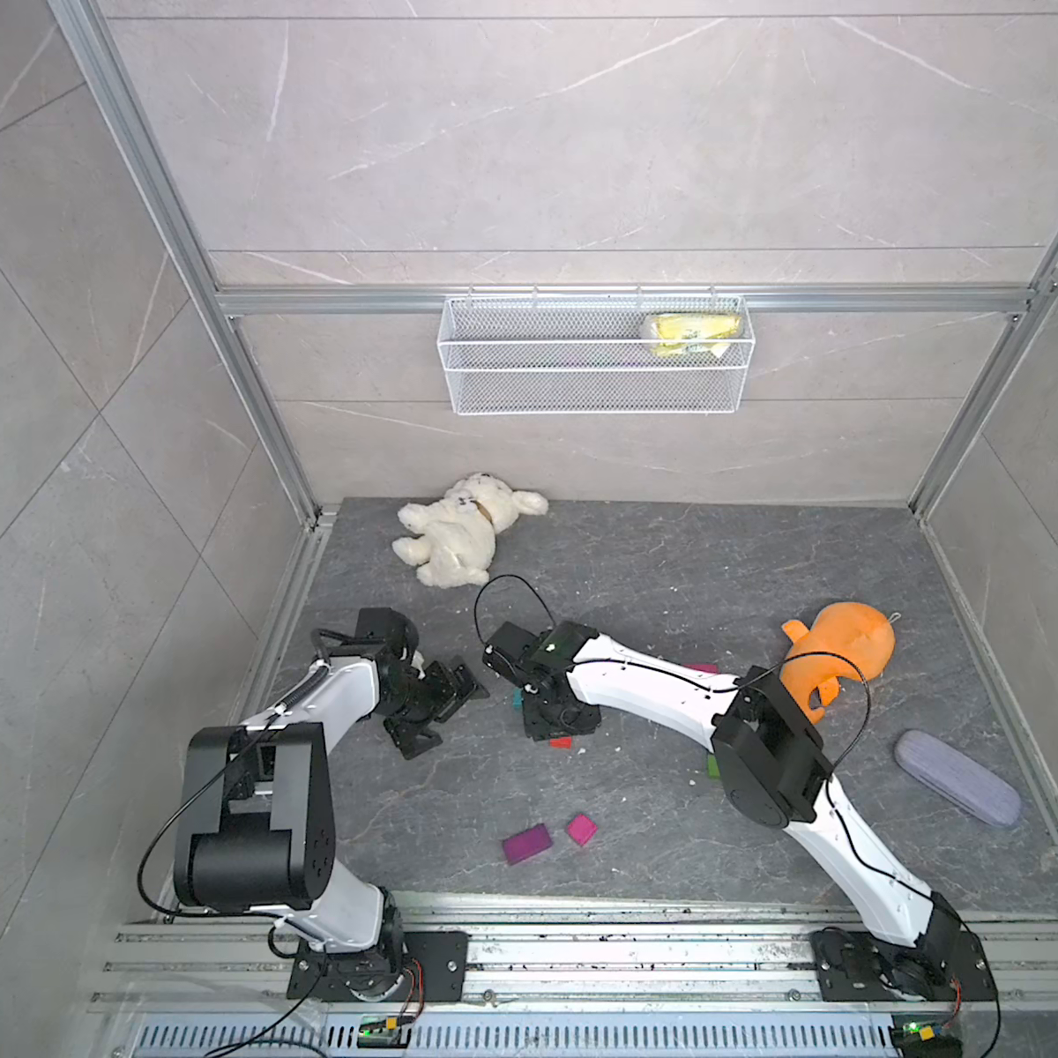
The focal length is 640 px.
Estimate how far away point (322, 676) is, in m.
0.59
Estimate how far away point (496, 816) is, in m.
0.87
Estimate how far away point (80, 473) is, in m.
0.72
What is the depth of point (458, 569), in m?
1.05
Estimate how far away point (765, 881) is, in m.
0.82
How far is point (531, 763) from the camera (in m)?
0.91
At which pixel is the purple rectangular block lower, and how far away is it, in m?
(519, 846), 0.837 m
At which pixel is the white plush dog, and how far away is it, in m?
(450, 544), 1.043 m
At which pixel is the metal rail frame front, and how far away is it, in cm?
(162, 992), 73.7 cm
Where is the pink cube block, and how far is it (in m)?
(582, 830), 0.846 m
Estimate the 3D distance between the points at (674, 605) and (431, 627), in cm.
41.0
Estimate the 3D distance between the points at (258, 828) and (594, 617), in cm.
67.1
